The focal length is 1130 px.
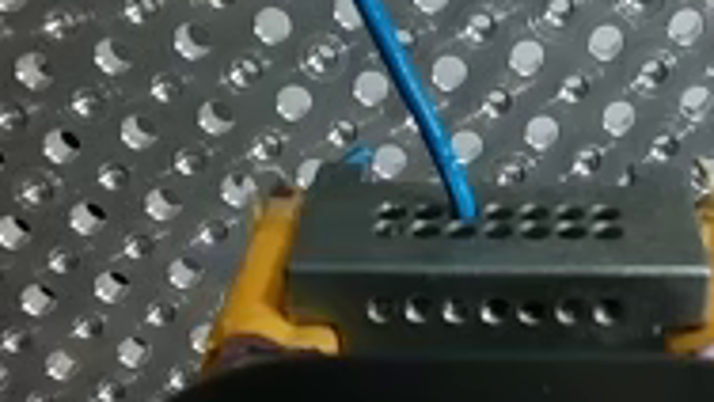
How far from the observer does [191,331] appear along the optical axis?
1.036ft

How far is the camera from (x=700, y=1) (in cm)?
26.8

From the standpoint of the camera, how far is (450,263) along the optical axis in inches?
4.62

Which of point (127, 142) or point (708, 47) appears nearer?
point (708, 47)

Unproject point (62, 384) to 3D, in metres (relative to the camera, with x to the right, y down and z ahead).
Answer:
(-0.080, 0.050, 0.326)

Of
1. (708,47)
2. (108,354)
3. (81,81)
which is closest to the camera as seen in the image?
(708,47)

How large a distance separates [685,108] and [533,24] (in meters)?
0.044

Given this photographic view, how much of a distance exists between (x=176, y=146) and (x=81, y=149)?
0.079ft

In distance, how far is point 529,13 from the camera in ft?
0.898

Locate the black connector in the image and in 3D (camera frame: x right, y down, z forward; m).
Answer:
[491, 244], at (0.014, 0.005, 0.120)

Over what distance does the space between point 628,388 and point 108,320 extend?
249 millimetres

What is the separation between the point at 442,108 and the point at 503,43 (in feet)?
0.074

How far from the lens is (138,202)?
0.303 meters

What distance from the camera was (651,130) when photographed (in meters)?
0.281

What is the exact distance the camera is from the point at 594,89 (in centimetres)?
27.9

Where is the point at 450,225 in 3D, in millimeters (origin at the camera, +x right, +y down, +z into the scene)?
(10, 3, 123)

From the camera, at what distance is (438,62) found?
282 millimetres
